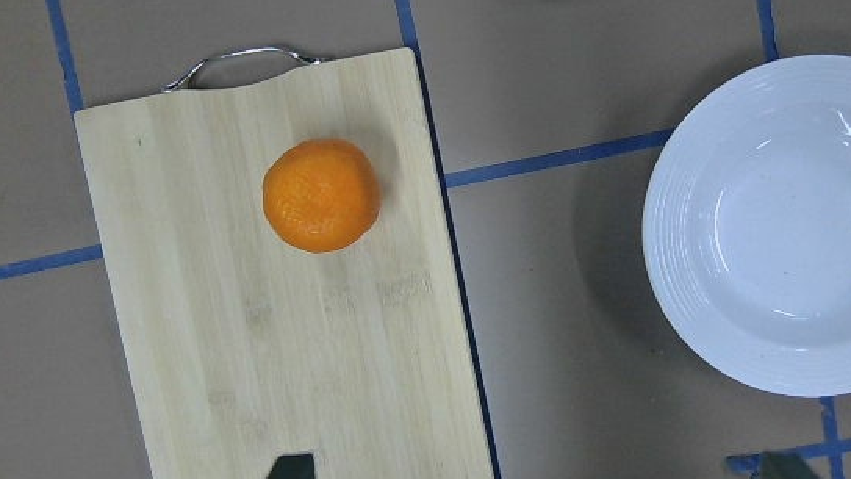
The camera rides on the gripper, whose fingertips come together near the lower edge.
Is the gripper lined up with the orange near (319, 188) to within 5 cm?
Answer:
No.
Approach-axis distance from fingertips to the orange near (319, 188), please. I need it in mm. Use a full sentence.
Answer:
The approach-axis offset between the TCP and the orange near (319, 188) is 275 mm.
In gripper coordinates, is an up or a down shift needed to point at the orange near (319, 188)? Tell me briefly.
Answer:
It's up.
